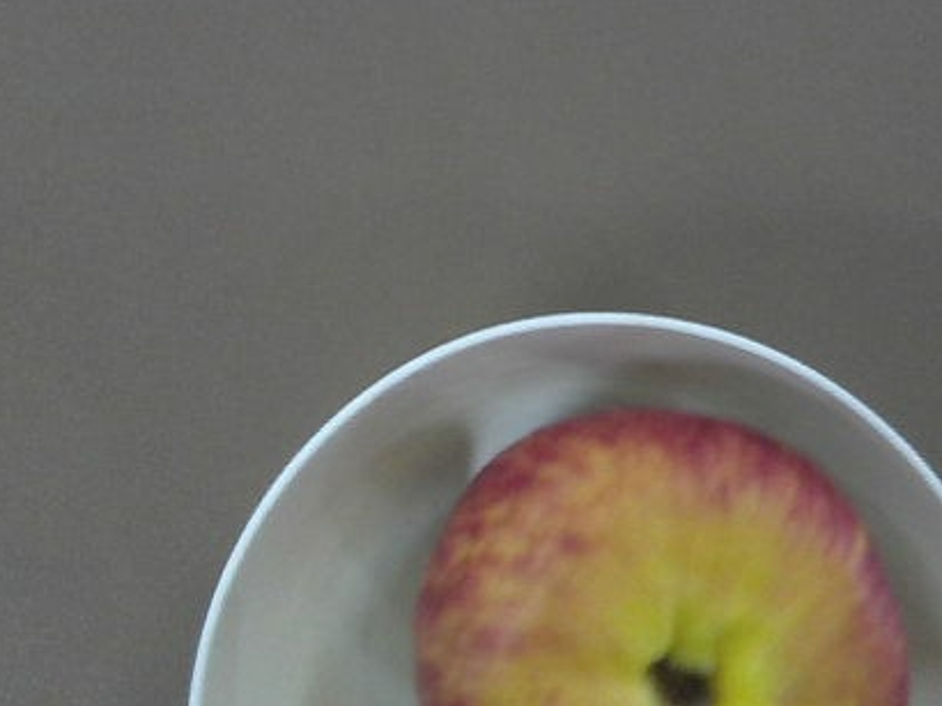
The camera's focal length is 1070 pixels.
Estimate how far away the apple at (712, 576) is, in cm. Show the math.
Real span ≈ 7.3 cm
Opposite edges: (423, 576), (885, 576)
Span in the image = 885 − 423 = 462 px
Depth = focal length × real span ÷ span in the image = 1070 × 7.3 ÷ 462 = 16.9 cm
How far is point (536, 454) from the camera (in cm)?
17.5
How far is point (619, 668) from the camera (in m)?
0.159
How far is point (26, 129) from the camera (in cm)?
20.8
